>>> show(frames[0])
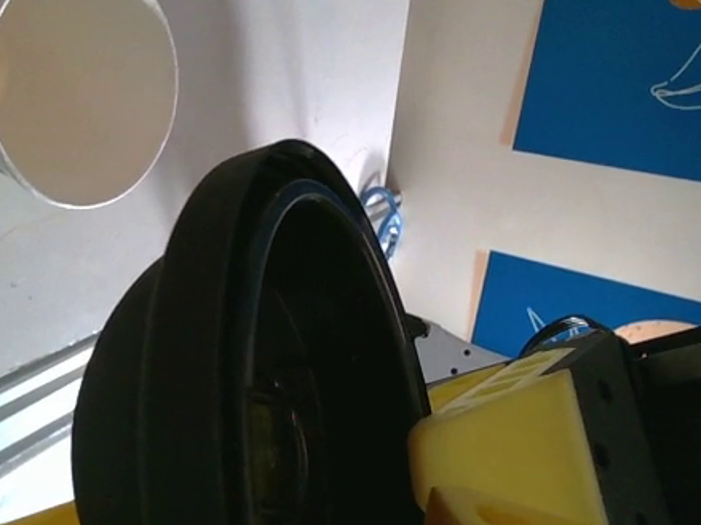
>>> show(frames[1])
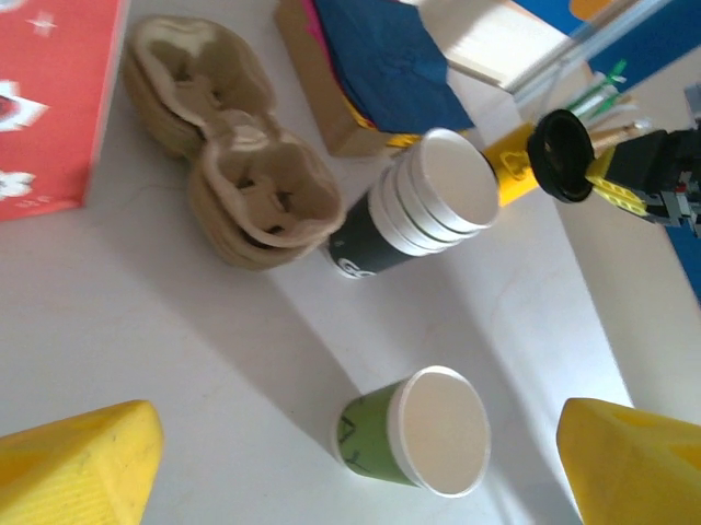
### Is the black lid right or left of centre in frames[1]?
Right.

